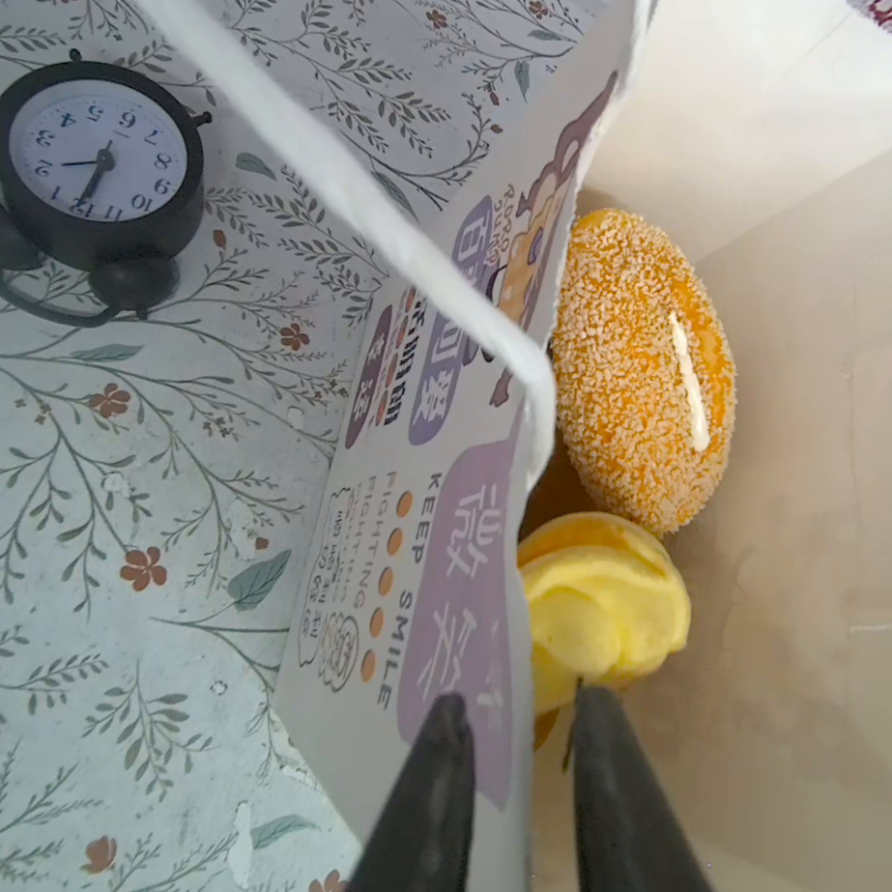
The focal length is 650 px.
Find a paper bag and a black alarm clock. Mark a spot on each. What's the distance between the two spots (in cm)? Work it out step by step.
Paper bag: pixel (848, 742), depth ≈ 17.0 cm
Black alarm clock: pixel (94, 138), depth ≈ 31.0 cm
Offset in the image plane ≈ 35.0 cm
Depth offset = 31.0 − 17.0 = 14.0 cm
Distance = √(offset in the image plane² + depth offset²) = √(35.0² + 14.0²) = 37.7 cm
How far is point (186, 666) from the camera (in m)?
0.29
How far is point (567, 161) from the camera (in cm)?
15.6
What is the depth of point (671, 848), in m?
0.06
